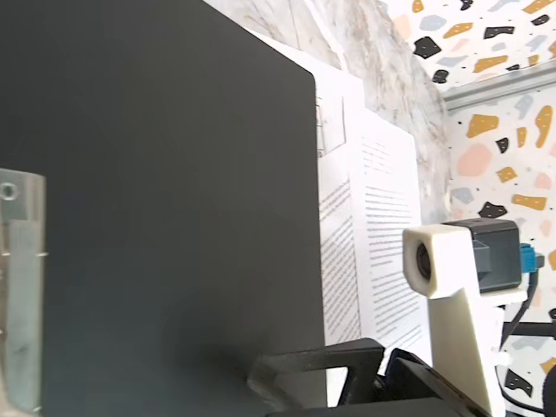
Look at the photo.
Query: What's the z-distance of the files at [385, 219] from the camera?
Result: Roughly 42.0 cm.
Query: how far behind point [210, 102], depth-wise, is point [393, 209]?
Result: Roughly 22.4 cm.
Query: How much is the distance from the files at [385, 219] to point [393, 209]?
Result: Roughly 2.6 cm.
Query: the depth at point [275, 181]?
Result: Roughly 25.9 cm.
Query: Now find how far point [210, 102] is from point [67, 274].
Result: Roughly 11.2 cm.
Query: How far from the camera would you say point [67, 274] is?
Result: Roughly 14.2 cm.
